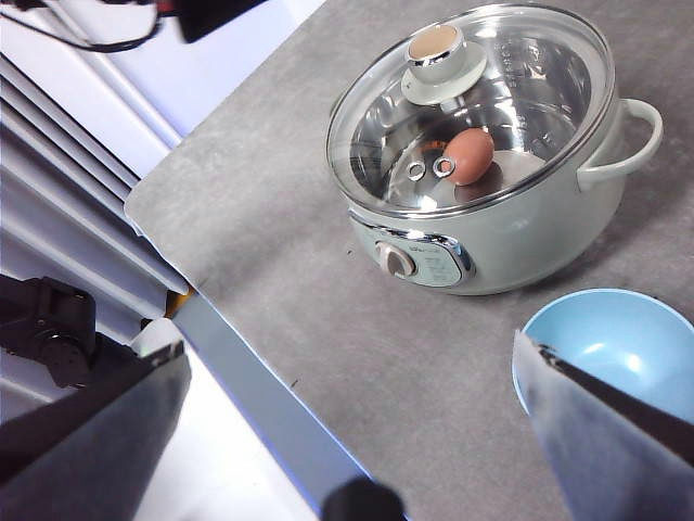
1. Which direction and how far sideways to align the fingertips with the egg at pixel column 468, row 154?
10.2 cm right.
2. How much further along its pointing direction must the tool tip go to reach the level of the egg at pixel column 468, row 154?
~32.6 cm.
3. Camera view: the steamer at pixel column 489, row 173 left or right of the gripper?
Right.
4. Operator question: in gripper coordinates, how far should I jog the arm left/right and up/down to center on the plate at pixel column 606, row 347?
19.0 cm right, 12.5 cm down.
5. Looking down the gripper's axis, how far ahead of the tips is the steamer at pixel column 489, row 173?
~36.4 cm.
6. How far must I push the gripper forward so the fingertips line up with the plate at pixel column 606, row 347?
~20.6 cm.
